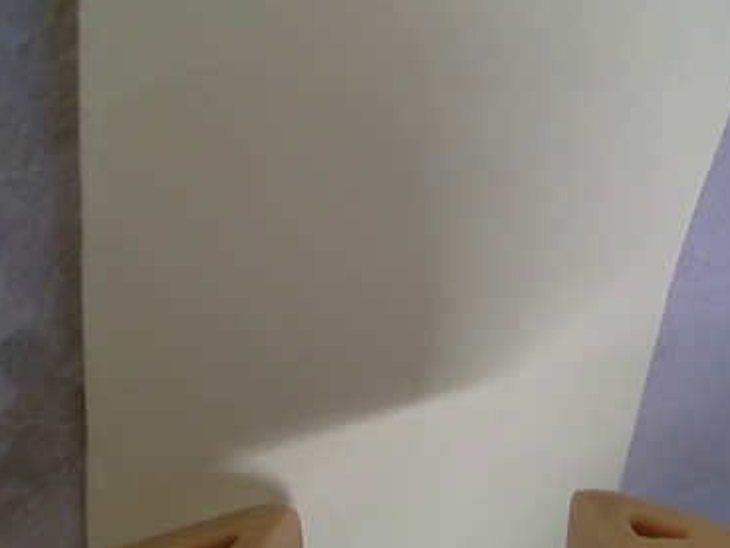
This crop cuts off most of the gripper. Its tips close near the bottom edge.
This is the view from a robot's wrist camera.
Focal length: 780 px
1. Does the TCP fall short of the paper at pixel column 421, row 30 after 1 inch along its heading?
no
2. Camera frame question: should the TCP go up or down to point at the paper?
up
